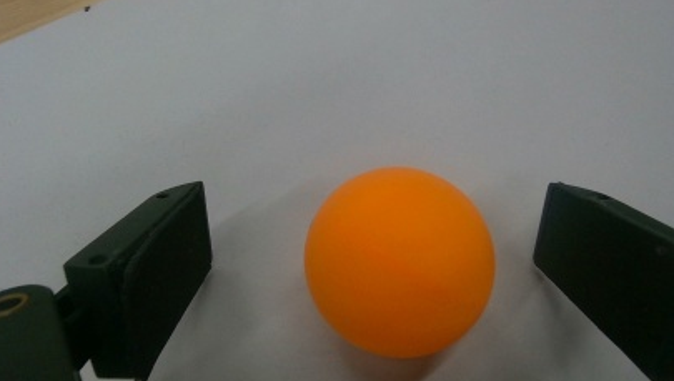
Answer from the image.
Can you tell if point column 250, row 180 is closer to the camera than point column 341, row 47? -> Yep
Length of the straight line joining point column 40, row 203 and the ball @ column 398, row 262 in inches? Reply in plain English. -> A string stretched from point column 40, row 203 to the ball @ column 398, row 262 would measure 4.4 inches.
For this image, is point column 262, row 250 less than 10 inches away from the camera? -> Yep
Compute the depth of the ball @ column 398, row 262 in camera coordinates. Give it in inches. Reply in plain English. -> The scene depth at the ball @ column 398, row 262 is 2.6 inches.
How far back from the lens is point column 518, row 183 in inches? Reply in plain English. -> In this image, the depth of point column 518, row 183 is roughly 4.4 inches.
